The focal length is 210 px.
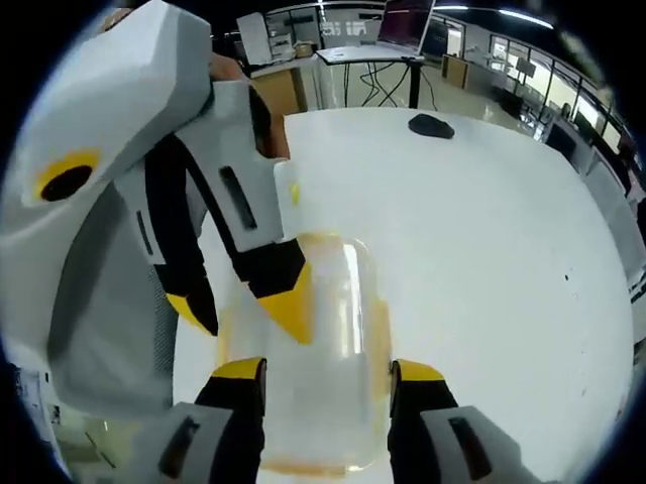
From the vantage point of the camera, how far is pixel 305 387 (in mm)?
178

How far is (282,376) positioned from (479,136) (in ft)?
2.025

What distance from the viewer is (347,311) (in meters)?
0.211

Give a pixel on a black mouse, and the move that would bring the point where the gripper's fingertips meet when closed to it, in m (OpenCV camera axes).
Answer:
[432,125], offset (0.214, -0.330, 0.209)

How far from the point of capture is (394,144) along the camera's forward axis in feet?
1.115

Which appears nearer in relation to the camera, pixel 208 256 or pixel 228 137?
pixel 228 137

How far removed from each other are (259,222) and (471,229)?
277 millimetres

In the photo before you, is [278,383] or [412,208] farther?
[412,208]

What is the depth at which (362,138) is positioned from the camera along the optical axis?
14.08 inches

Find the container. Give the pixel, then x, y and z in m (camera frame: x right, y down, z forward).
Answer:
(333, 292), at (0.010, 0.037, 0.222)

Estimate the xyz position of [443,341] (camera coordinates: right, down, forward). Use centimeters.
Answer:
(12.2, 8.6, 18.1)

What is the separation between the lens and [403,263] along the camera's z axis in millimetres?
228

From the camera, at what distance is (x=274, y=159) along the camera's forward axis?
0.240 feet

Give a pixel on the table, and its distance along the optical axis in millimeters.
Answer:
[485,232], 232 millimeters

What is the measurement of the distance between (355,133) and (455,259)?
1.004 feet

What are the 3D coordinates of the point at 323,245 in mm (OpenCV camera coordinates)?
(-1, -14, 252)

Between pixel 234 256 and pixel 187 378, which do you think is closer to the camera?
pixel 234 256

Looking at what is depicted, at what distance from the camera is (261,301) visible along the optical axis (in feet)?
0.324

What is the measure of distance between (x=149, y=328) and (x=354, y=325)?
10.91 inches

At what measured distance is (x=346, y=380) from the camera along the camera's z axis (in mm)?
177
